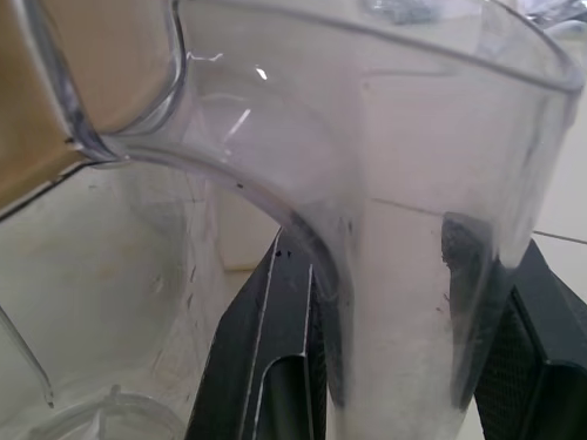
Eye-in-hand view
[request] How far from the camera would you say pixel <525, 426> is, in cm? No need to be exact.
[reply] 6 cm
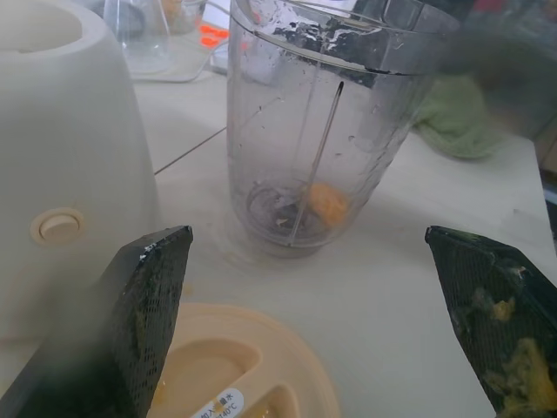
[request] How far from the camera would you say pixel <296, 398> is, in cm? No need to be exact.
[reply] 17 cm
